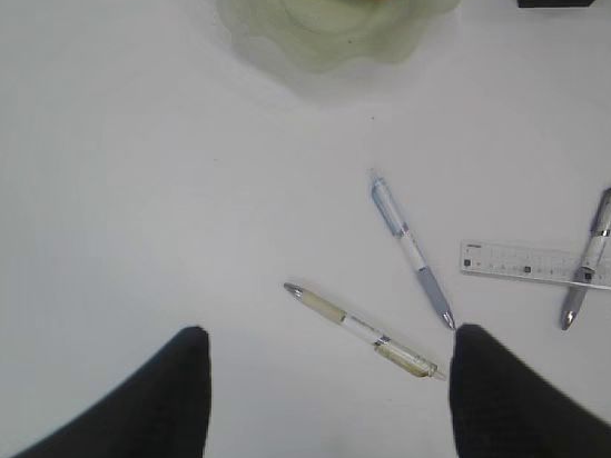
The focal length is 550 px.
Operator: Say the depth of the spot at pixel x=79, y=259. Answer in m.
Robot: 0.448 metres
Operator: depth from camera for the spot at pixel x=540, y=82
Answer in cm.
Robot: 49.3 centimetres
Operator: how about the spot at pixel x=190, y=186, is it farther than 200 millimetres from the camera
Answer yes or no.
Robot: Yes
